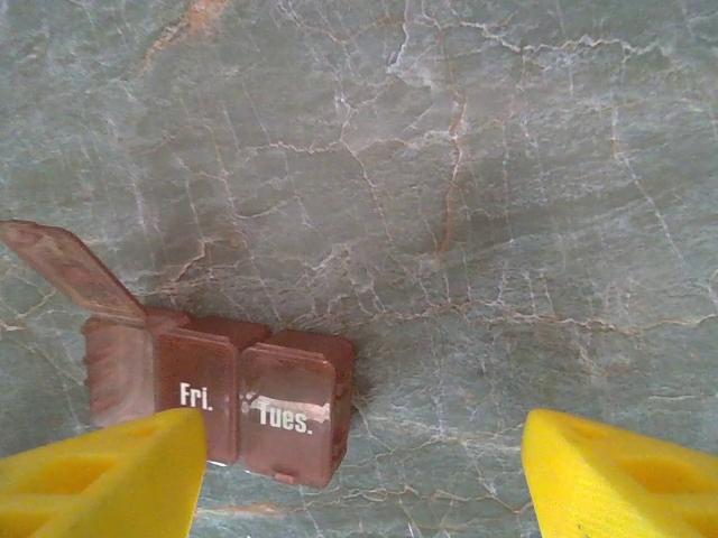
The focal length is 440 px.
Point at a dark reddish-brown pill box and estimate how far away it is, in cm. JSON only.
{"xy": [297, 374], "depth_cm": 11.7}
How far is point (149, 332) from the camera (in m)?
0.13
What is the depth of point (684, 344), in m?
0.11
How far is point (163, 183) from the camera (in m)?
0.14
